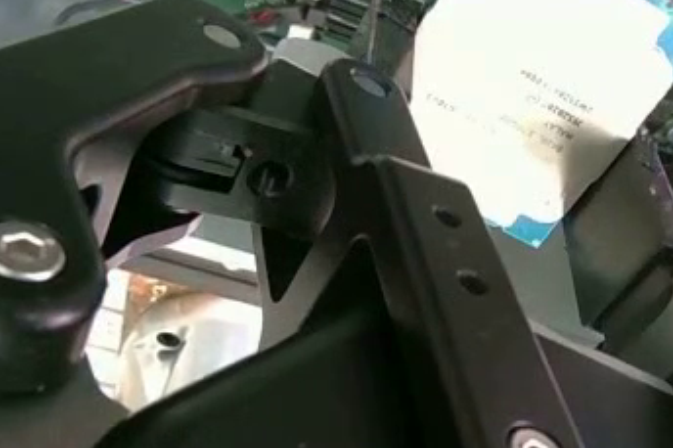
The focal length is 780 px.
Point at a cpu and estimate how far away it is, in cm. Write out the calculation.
Position in the image: (550, 59)
Edges: (423, 16), (627, 140)
Span in the image = sqrt((627 - 423)^2 + (140 - 16)^2) = 239 px
True span ≈ 4.3 cm
Depth = focal length * true span / span in the image = 780 * 4.3 / 239 = 14.0 cm
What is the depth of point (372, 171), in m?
0.083
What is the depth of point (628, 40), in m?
0.138
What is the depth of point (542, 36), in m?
0.139
